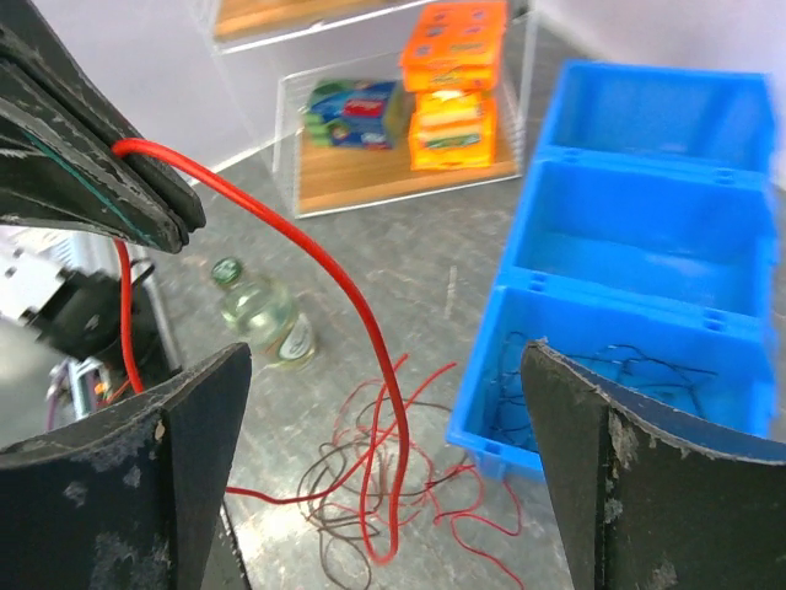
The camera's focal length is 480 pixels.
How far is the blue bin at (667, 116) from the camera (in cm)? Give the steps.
Real size ≈ 24.3 cm
Opposite edges: (552, 102), (775, 128)
Size in the image = √((775 − 552)² + (128 − 102)²) = 225 px
Distance = focal length × real size / size in the image = 480 × 24.3 / 225 = 51.8 cm
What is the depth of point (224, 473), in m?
0.126
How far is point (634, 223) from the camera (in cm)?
50.5
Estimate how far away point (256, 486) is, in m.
0.475
